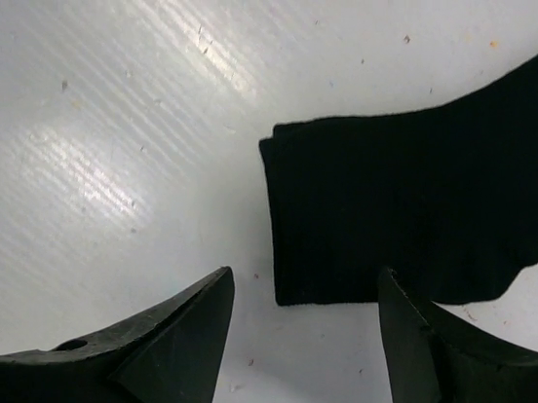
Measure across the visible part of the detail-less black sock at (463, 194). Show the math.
Physical span ≈ 10.2 cm
Opposite edges: (433, 108), (499, 295)
Span in the image = sqrt((499 - 433)^2 + (295 - 108)^2) = 198 px
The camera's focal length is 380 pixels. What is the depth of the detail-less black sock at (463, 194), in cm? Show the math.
Distance from the camera = focal length * physical span / span in the image = 380 * 10.2 / 198 = 19.6 cm
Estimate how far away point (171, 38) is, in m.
0.151
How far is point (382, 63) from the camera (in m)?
0.169
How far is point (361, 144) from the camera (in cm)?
17.2
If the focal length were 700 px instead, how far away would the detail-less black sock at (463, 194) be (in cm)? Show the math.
Distance from the camera = focal length * physical span / span in the image = 700 * 10.2 / 198 = 36.1 cm
